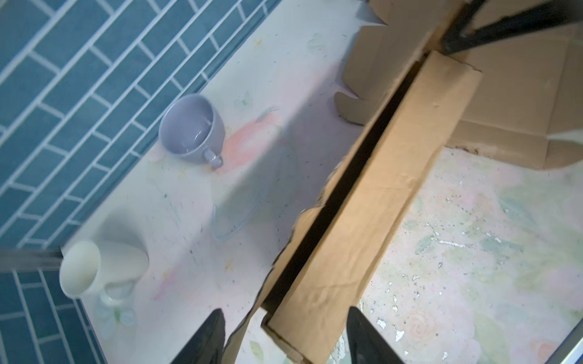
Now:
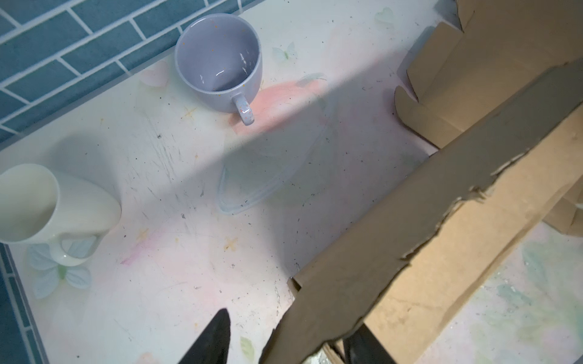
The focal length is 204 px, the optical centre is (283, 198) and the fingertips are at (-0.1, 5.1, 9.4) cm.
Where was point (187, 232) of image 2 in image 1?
[196, 263]
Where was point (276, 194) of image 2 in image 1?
[257, 214]
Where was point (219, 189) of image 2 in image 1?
[213, 223]
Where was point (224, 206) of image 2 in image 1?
[219, 235]
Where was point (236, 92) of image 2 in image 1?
[203, 147]
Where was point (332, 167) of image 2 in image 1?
[297, 178]
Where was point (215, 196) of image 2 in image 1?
[211, 229]
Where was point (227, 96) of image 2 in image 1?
[198, 152]
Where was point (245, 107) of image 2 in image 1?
[212, 155]
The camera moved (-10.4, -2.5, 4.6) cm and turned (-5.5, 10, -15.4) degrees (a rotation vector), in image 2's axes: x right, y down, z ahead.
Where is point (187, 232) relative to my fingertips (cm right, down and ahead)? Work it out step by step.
In image 1: (196, 263)
Lens distortion: small
Without the rotation = (196, 263) rotated by (5.5, -10, 15.4) degrees = (140, 216)
Disparity in x = 140 - 187 = -47 px
Pixels from centre = 140 - 283 = -143 px
Depth = (focal length * move right - pixels from centre * move ahead) / disparity = (204 * (-10.4) - (-143) * 4.6) / (-47) = (-2121.6 - (-657.8)) / (-47) = -1463.8 / (-47) = 31.1 cm
Right of the camera ≈ -14.5 cm
Down from the camera ≈ 4.8 cm
From the fingertips = (right, down, depth) - fingertips = (-14.5, 4.8, 31.1) - (-0.1, 5.1, 9.4) = (-14.4, -0.3, 21.7) cm
If I closed now, would that point be between the fingertips? no
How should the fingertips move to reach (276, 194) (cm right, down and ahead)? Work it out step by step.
In image 1: (257, 214)
Lens distortion: small
Without the rotation = (257, 214) rotated by (5.5, -10, 15.4) degrees = (219, 182)
Disparity in x = 219 - 276 = -57 px
Pixels from centre = 219 - 283 = -64 px
Depth = (focal length * move right - pixels from centre * move ahead) / disparity = (204 * (-10.4) - (-64) * 4.6) / (-57) = (-2121.6 - (-294.4)) / (-57) = -1827.2 / (-57) = 32.1 cm
Right of the camera = (x - centre x) * depth / focal length = (276 - 283) * 32.1 / 204 = -1.1 cm
Down from the camera = (y - centre y) * depth / focal length = (194 - 198) * 32.1 / 204 = -0.6 cm
From the fingertips = (right, down, depth) - fingertips = (-1.1, -0.6, 32.1) - (-0.1, 5.1, 9.4) = (-1.0, -5.7, 22.7) cm
If I closed now, would that point be between the fingertips? no
